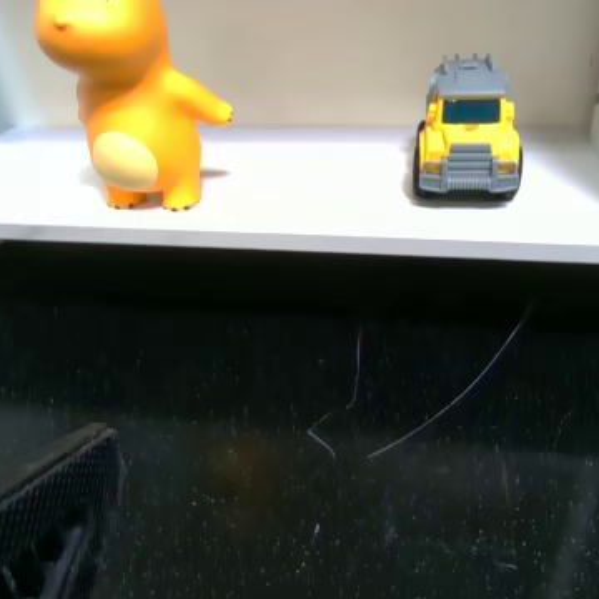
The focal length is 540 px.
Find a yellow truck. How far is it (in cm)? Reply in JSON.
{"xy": [468, 130], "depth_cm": 30.9}
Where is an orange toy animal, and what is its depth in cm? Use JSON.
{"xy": [135, 100], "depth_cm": 30.4}
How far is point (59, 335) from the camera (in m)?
0.398
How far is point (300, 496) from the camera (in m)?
0.273
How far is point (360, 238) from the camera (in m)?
0.303
